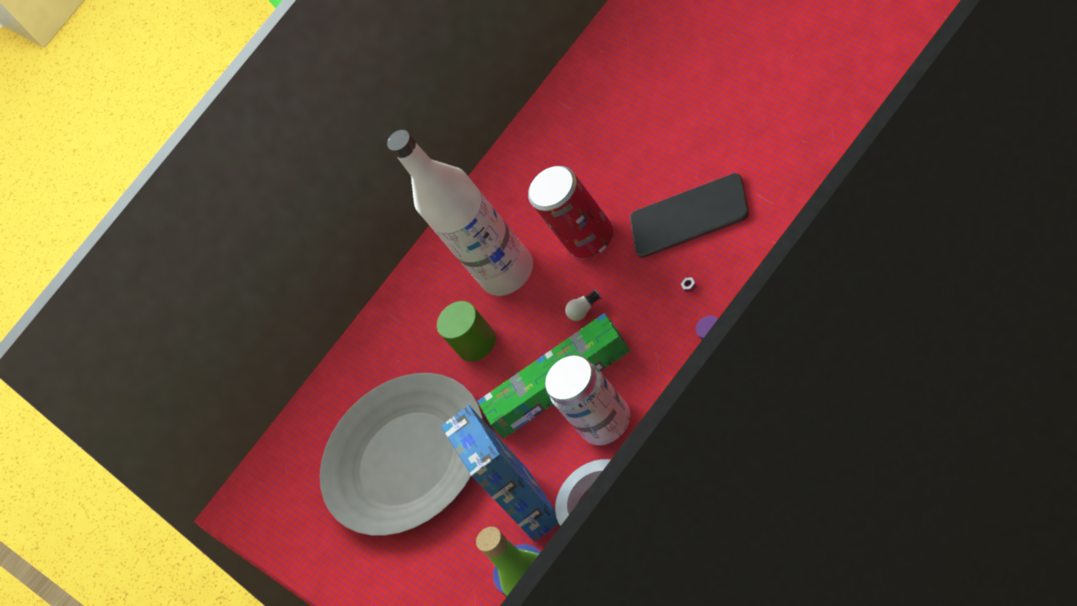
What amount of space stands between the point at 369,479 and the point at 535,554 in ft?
1.378

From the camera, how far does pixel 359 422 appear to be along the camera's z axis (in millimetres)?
3435

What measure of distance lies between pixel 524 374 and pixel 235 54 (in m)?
1.918

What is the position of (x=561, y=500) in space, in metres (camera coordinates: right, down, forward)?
(0.028, 0.236, 3.216)

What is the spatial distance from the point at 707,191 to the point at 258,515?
705mm

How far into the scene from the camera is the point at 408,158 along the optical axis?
128.45 inches

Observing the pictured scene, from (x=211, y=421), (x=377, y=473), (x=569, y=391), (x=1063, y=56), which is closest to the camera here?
(x=1063, y=56)

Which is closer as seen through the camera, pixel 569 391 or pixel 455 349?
pixel 569 391

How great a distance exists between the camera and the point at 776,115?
3.419m

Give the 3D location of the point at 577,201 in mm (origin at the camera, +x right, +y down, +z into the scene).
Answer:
(48, -127, 3350)

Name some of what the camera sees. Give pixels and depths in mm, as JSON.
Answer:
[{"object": "box", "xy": [531, 381], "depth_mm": 3318}, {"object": "cylinder", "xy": [466, 331], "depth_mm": 3375}]

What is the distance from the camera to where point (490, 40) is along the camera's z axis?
12.485 feet

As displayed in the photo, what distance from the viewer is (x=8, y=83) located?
5.327 metres

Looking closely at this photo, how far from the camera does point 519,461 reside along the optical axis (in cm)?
325.1

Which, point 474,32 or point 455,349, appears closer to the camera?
point 455,349

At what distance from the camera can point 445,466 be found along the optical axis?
10.984 ft

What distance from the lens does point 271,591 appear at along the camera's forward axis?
3.921 m

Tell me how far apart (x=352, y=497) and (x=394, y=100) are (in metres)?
0.625
